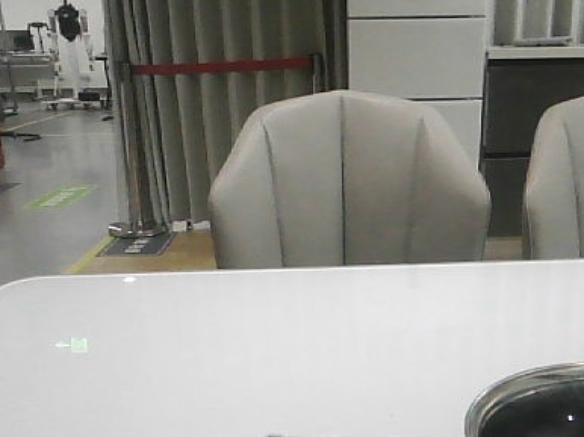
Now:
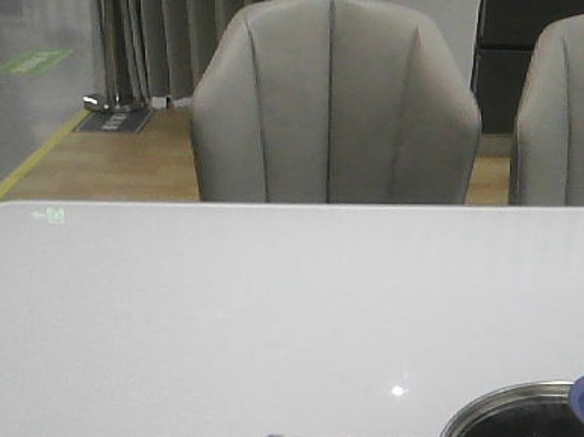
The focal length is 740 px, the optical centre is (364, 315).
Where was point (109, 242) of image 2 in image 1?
[130, 304]
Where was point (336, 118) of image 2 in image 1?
[349, 205]
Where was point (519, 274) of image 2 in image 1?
[539, 313]
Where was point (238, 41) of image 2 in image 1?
[254, 136]
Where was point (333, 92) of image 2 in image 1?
[345, 181]
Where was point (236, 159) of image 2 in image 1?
[254, 245]
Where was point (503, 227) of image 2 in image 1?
[519, 277]
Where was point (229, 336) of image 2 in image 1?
[249, 374]
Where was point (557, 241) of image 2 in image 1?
[575, 285]
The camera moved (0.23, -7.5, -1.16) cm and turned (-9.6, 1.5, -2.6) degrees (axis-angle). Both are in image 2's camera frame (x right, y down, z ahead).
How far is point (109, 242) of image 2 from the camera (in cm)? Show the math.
Same point in image 1: (130, 304)
Lens distortion: small
With the camera's turn undone = (130, 304) rotated by (9.6, -1.5, 2.6) degrees = (108, 166)
Disparity in y = 166 - 242 = -76 px
Pixels from centre = 166 - 315 = -149 px
Depth = (focal length * move down - pixels from centre * move ahead) / disparity = (740 * (-7.5) - (-149) * (-1.16)) / (-76) = (-5550 - 172.84) / (-76) = -5722.84 / (-76) = 75.3 cm
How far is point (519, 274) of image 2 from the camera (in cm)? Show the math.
Same point in image 1: (539, 313)
Lens distortion: small
With the camera's turn undone = (539, 313) rotated by (9.6, -1.5, 2.6) degrees = (524, 196)
Disparity in y = 196 - 274 = -78 px
Pixels from centre = 196 - 315 = -119 px
Depth = (focal length * move down - pixels from centre * move ahead) / disparity = (740 * (-7.5) - (-119) * (-1.16)) / (-78) = (-5550 - 138.04) / (-78) = -5688.04 / (-78) = 72.9 cm
